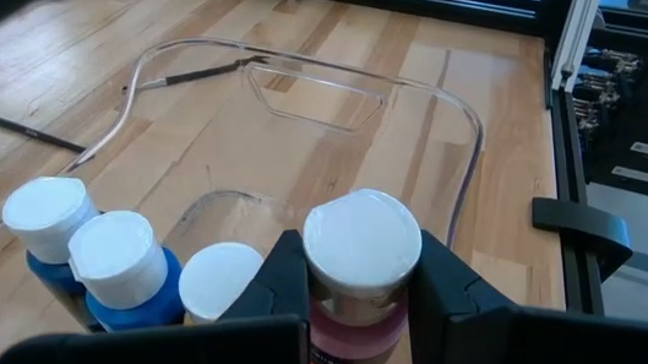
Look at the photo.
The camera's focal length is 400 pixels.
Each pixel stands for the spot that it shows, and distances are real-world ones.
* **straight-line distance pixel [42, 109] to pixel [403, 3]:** 0.413 m
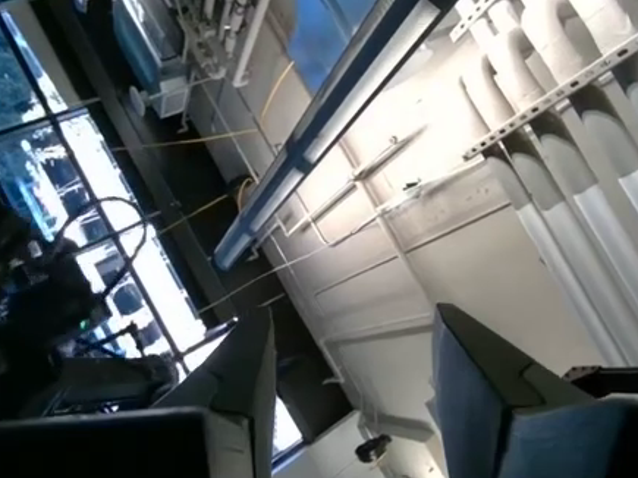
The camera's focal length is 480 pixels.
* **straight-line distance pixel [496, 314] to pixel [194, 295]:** 2.779 m
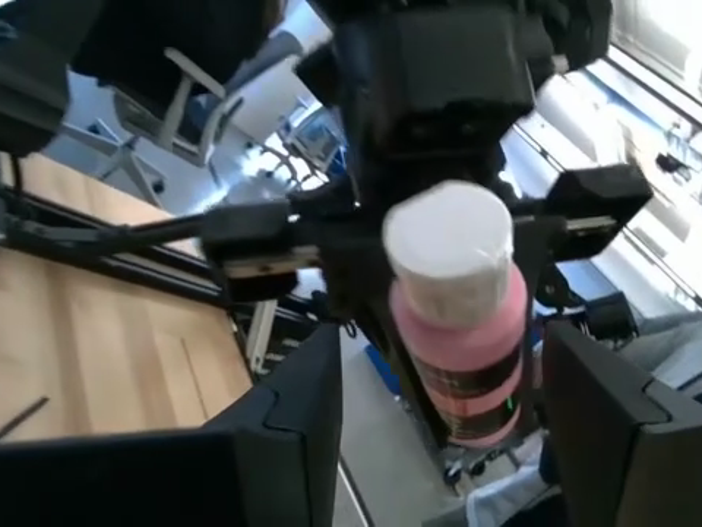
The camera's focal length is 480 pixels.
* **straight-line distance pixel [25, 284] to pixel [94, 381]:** 0.117 m
